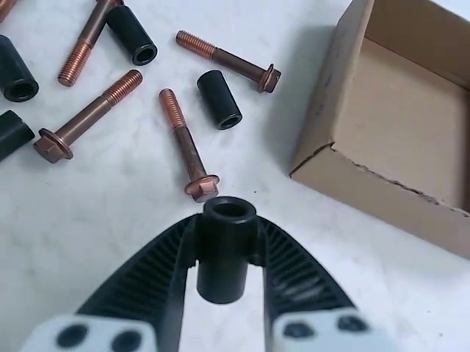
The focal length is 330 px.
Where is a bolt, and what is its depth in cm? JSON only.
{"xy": [189, 144], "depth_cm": 19.5}
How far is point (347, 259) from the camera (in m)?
0.20
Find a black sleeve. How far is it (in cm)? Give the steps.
Location: (222, 254)
Edge pixels: (229, 196), (229, 303)
Apparent span = 303 - 196 = 107 px
Actual span ≈ 4.2 cm
Distance from the camera = focal length * actual span / apparent span = 330 * 4.2 / 107 = 13.0 cm
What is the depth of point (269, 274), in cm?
9.6
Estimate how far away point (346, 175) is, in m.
0.18
